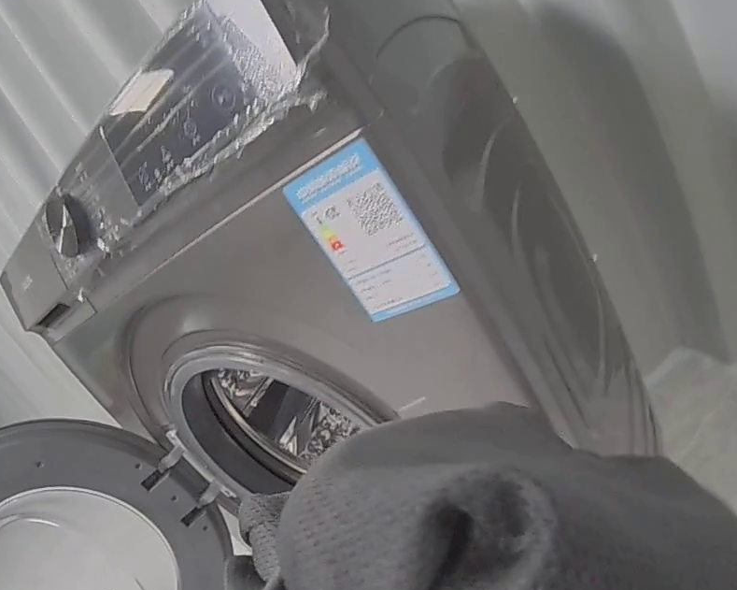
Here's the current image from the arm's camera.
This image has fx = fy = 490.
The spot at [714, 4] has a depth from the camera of 56 centimetres.
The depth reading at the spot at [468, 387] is 35 centimetres.
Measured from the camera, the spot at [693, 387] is 84 centimetres away.
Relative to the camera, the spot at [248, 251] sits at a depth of 35 centimetres.
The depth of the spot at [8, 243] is 142 centimetres.
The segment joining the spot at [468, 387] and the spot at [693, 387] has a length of 75 centimetres.
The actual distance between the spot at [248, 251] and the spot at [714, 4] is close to 75 centimetres.
